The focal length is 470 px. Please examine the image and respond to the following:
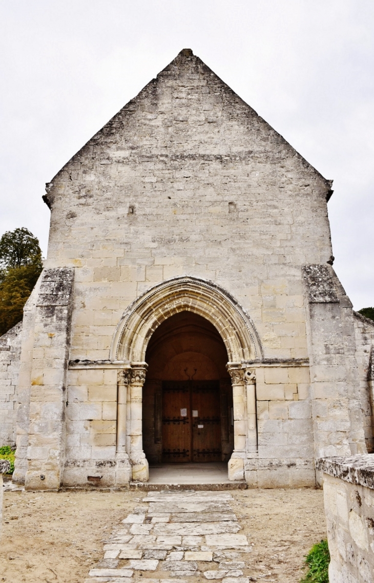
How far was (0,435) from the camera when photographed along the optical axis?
1297 cm

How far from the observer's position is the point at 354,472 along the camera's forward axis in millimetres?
2596

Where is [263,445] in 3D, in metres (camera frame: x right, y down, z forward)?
(1.32, 2.67, 8.07)

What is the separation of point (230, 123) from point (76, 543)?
795 cm

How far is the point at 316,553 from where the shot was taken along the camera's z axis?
4211mm

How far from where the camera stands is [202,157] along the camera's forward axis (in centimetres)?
942

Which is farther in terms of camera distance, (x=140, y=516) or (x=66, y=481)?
(x=66, y=481)

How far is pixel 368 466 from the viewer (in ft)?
8.26

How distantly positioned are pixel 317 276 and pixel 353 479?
6391mm

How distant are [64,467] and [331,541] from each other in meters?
5.90

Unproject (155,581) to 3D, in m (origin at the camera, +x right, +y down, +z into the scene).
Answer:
(-0.26, 2.40, 3.86)

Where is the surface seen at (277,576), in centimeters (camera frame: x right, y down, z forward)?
(76, 240, 393)

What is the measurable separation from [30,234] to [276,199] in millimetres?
22610

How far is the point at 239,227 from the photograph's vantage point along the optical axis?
905 cm

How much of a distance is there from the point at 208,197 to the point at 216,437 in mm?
5933

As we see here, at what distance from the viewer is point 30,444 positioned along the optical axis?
25.9 feet

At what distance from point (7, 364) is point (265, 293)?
803 centimetres

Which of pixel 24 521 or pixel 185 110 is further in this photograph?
pixel 185 110

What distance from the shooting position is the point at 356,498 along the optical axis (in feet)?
8.61

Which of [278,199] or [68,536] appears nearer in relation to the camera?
[68,536]

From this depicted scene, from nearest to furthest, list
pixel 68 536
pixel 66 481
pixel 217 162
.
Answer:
pixel 68 536 < pixel 66 481 < pixel 217 162

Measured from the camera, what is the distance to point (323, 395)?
808cm

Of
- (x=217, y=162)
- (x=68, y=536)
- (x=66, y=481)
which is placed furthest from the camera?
(x=217, y=162)
